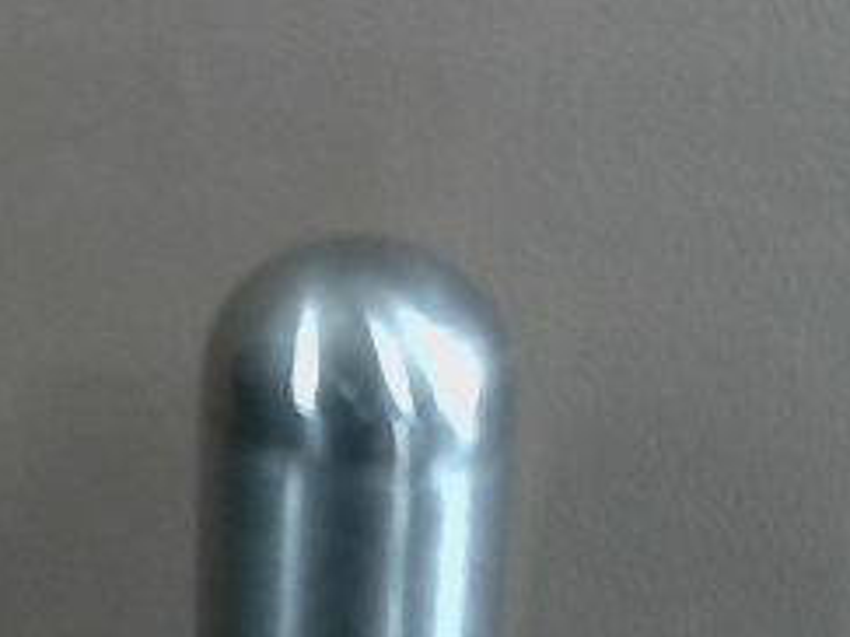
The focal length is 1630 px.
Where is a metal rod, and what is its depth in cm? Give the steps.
Location: (358, 358)
Endpoints: (203, 619), (494, 625)
Apparent span = sqrt((494 - 203)^2 + (625 - 619)^2) = 291 px
True span ≈ 3.2 cm
Distance from the camera = focal length * true span / apparent span = 1630 * 3.2 / 291 = 17.9 cm
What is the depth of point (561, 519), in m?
0.174
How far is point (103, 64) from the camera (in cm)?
16.9
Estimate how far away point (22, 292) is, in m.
0.177
